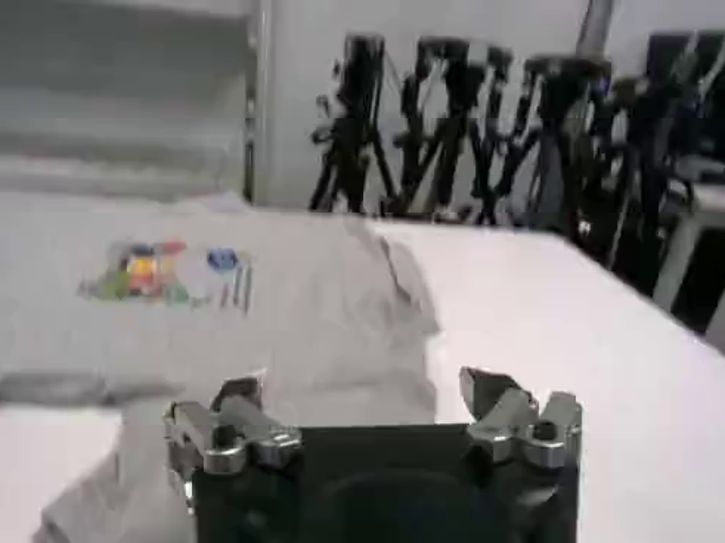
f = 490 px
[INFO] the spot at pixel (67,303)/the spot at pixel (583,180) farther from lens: spot at pixel (583,180)
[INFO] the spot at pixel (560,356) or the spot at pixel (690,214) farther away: spot at pixel (690,214)
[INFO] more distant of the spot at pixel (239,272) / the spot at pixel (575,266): spot at pixel (575,266)
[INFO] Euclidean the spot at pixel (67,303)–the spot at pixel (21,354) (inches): 3.1
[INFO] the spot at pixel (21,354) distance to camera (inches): 12.9
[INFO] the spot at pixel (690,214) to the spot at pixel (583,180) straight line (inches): 11.6
